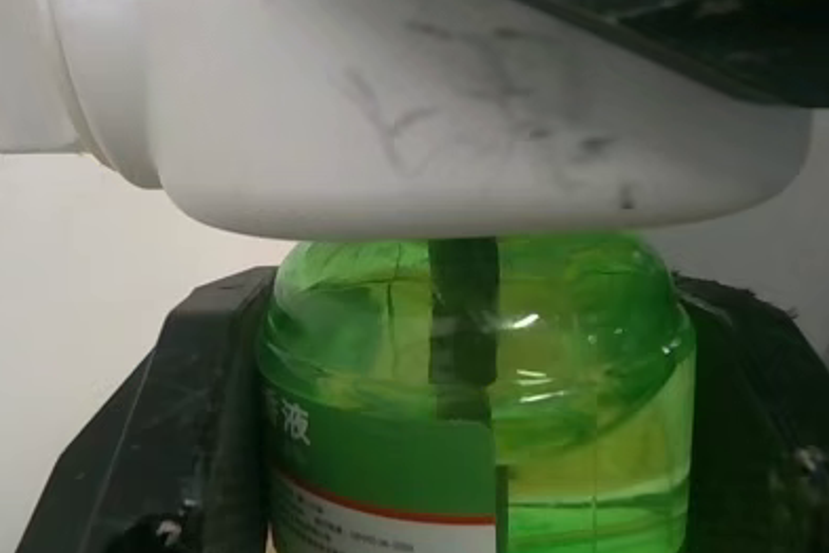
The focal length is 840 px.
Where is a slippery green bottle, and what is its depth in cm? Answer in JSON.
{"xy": [482, 399], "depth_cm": 6.4}
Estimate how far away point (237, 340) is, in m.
0.074
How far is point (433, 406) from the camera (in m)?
0.064
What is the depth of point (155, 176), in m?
0.066
